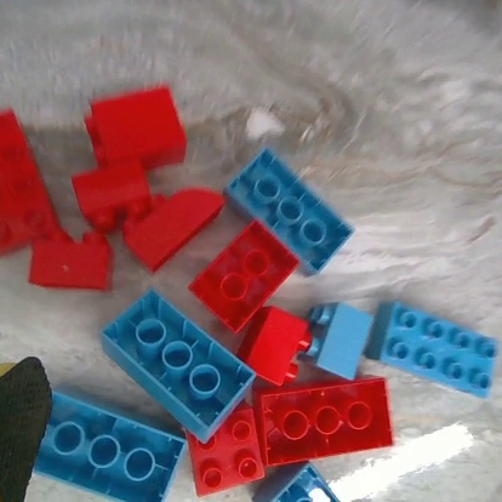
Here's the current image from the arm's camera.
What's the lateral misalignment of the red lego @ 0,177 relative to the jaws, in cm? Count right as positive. -12.7
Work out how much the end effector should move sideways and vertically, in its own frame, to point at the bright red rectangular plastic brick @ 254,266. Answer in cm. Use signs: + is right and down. -1.0, 5.4
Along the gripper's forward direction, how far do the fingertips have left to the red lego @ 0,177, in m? 0.133
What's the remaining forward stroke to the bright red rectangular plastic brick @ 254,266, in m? 0.131
